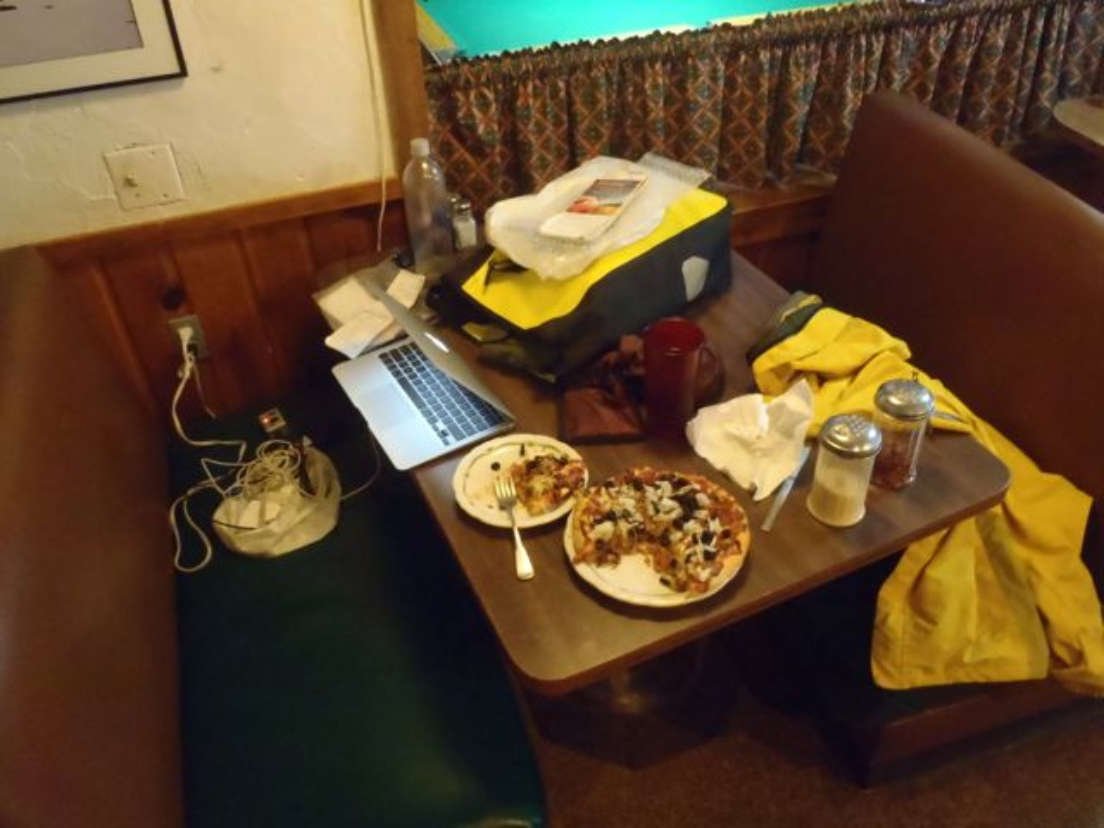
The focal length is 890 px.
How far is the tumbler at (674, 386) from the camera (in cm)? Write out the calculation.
Edges: (674, 317), (674, 439)
Real size ≈ 17.8 cm
Size in the image = 439 - 317 = 122 px
Distance from the camera = focal length * real size / size in the image = 890 * 17.8 / 122 = 129.9 cm
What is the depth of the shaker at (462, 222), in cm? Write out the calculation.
Edges: (455, 195), (464, 250)
Real size ≈ 11.4 cm
Size in the image = sqrt((464 - 455)^2 + (250 - 195)^2) = 56 px
Distance from the camera = focal length * real size / size in the image = 890 * 11.4 / 56 = 181.2 cm
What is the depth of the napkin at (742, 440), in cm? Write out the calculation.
Edges: (686, 428), (810, 427)
Real size ≈ 18.1 cm
Size in the image = sqrt((810 - 686)^2 + (428 - 427)^2) = 124 px
Distance from the camera = focal length * real size / size in the image = 890 * 18.1 / 124 = 129.9 cm
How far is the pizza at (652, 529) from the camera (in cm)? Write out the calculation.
Edges: (570, 533), (749, 533)
Real size ≈ 23.4 cm
Size in the image = 749 - 570 = 179 px
Distance from the camera = focal length * real size / size in the image = 890 * 23.4 / 179 = 116.3 cm
